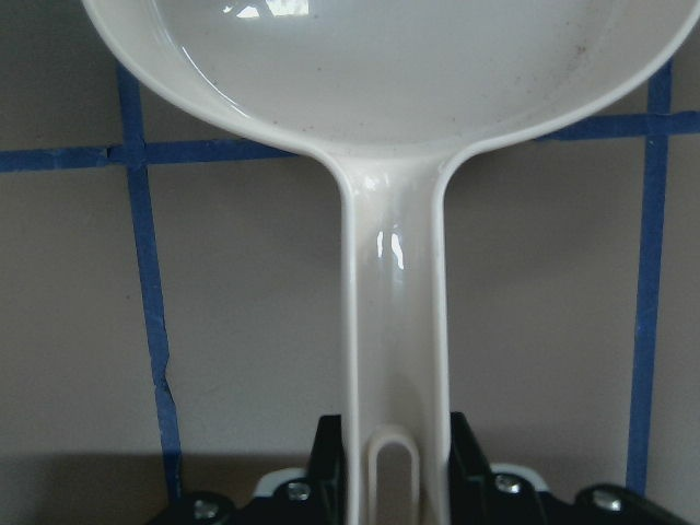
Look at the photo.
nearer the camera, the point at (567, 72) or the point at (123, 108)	The point at (567, 72)
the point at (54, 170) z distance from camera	10 inches
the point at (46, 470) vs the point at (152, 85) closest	The point at (152, 85)
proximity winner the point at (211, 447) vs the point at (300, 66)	The point at (300, 66)
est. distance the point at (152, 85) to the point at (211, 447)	7 inches
